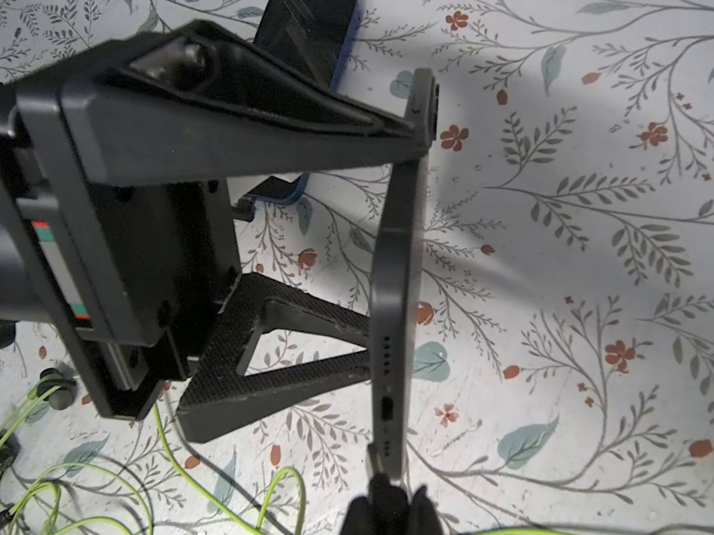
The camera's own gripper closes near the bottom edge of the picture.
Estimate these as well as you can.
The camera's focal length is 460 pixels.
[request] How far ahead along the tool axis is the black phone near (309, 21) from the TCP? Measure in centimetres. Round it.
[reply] Still 28 centimetres.
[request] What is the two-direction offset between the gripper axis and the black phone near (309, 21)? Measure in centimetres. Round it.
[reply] Go 6 centimetres to the left and 8 centimetres up.
